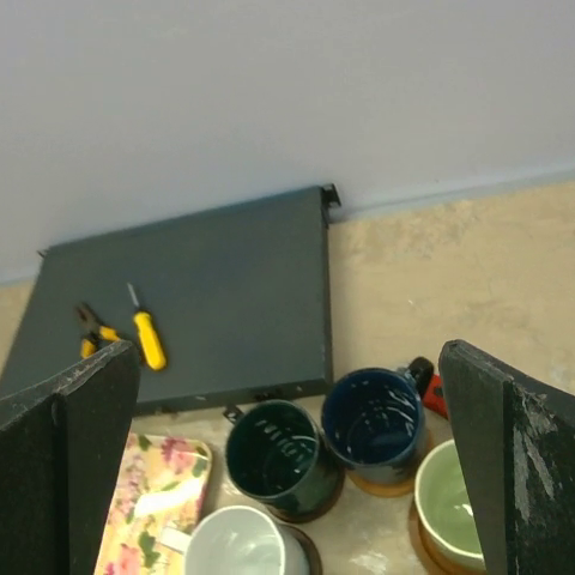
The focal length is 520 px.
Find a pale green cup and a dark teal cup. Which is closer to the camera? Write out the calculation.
Pale green cup: pixel (442, 496), depth ≈ 44.7 cm
Dark teal cup: pixel (283, 467), depth ≈ 52.6 cm
Comparison: 44.7 < 52.6
Closer to the camera: pale green cup
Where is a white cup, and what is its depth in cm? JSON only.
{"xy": [237, 544], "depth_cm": 47.1}
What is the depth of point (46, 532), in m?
0.094
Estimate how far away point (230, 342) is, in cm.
59.5
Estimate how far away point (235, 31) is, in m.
0.542
